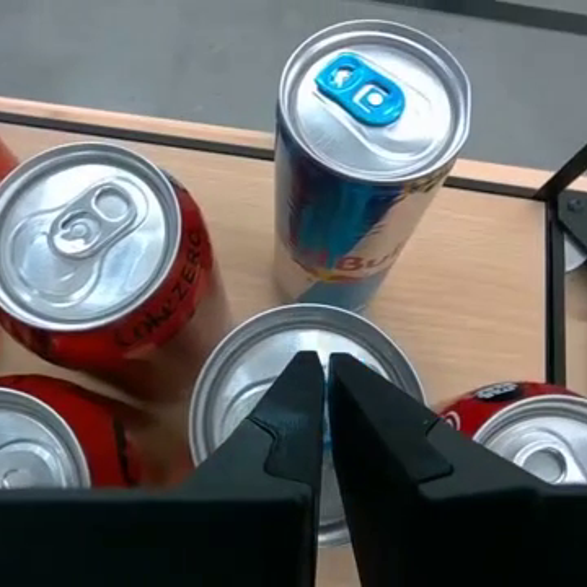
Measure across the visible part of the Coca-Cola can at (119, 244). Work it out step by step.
Actual span ≈ 5.9 cm
Opposite edges: (49, 361), (163, 173)
Span in pixels = √((163 - 49)² + (361 - 173)²) = 220 px
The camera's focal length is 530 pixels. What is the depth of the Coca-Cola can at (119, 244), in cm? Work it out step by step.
Depth = focal length × actual span / span in pixels = 530 × 5.9 / 220 = 14.2 cm
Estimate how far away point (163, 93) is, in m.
1.296
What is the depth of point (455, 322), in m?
0.261
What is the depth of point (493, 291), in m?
0.266
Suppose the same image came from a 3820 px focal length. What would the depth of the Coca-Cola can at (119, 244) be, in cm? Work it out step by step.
Depth = focal length × actual span / span in pixels = 3820 × 5.9 / 220 = 102.4 cm
